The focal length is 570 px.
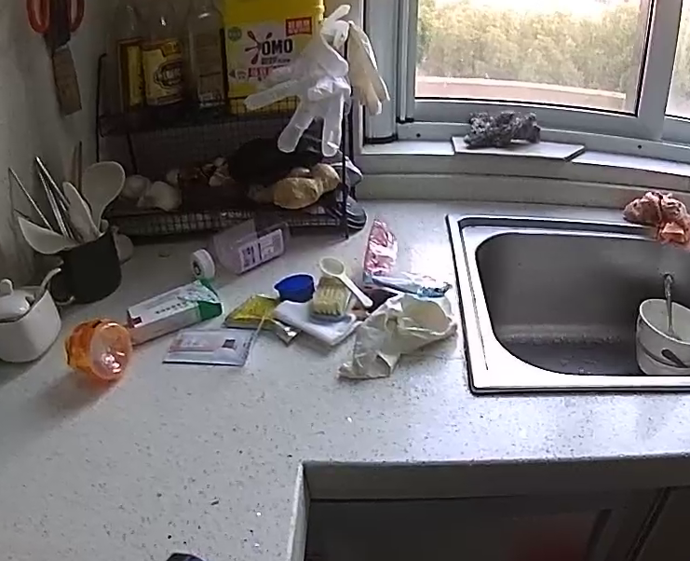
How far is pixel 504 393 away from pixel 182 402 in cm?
31.7

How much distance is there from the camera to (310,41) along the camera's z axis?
740mm

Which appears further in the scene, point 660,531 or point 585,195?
point 585,195

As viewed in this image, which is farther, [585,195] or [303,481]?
[585,195]

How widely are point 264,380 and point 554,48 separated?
0.767 meters

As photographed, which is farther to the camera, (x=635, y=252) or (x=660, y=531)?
(x=635, y=252)

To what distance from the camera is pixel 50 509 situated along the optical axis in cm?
43.1

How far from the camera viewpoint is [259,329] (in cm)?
63.6

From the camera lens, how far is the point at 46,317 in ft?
2.058

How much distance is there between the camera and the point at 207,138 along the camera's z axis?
34.54 inches

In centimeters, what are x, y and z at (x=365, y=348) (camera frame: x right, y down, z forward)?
(2.0, 6.6, 55.9)

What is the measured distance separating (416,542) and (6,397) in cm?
49.5

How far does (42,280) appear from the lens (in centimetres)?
69.3

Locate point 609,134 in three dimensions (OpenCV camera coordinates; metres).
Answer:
(0.472, -0.288, 0.951)

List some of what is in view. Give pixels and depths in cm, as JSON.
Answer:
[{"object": "counter", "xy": [142, 452], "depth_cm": 48.6}, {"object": "crumpled wrapper", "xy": [399, 335], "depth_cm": 57.3}]

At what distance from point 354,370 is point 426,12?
26.01 inches

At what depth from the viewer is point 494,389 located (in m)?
0.520

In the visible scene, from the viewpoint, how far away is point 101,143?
0.821 metres
